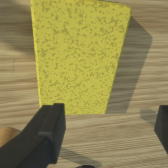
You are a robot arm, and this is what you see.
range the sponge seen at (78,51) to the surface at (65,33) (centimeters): 1.6
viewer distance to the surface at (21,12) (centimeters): 11.8
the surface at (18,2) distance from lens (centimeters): 11.4
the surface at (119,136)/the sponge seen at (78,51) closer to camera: sponge seen at (78,51)
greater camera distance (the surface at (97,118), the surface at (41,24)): surface at (97,118)
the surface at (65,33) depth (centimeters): 10.4
